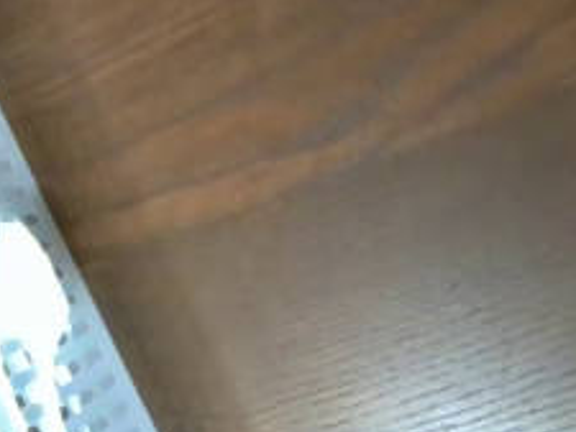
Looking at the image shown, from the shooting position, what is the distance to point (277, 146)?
358mm

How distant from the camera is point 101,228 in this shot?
1.294ft

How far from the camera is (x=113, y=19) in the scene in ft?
1.227

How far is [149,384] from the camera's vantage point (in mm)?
401

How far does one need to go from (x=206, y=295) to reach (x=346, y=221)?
0.076 metres

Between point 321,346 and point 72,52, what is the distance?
17.1cm

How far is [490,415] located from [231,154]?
157 millimetres

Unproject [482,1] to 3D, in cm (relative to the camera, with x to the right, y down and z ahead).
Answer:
(7.6, -8.4, 31.7)

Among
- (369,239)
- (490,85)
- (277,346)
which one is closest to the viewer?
(490,85)

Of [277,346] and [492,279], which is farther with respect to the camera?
[277,346]

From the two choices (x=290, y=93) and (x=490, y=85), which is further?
(x=290, y=93)

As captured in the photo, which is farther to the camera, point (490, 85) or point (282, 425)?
point (282, 425)

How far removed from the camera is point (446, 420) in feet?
1.156

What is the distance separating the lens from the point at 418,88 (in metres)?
0.332

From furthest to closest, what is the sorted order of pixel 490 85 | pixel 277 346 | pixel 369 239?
pixel 277 346 → pixel 369 239 → pixel 490 85

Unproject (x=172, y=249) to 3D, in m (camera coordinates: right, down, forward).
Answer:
(-0.050, 0.015, 0.384)

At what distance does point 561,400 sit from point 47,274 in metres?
0.228

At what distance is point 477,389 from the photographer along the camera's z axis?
0.345 m

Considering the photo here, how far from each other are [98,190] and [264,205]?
0.081m

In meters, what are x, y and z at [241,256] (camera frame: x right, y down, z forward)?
(-0.019, 0.018, 0.373)

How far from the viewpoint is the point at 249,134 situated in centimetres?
36.1

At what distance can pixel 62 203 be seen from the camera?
0.399m

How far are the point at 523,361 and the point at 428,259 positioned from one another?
0.190 ft
